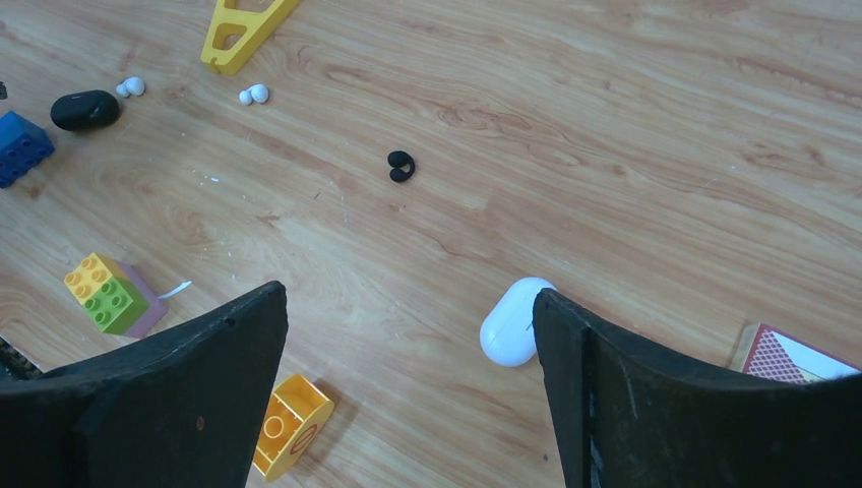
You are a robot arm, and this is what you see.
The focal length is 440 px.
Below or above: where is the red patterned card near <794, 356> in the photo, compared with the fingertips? Below
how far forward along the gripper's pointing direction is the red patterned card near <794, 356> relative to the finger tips About 3.4 cm
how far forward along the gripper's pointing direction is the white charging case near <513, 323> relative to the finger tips About 6.4 cm
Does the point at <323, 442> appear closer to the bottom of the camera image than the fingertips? Yes
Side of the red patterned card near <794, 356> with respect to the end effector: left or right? Right
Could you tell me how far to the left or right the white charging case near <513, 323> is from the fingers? Right: 6.4 cm
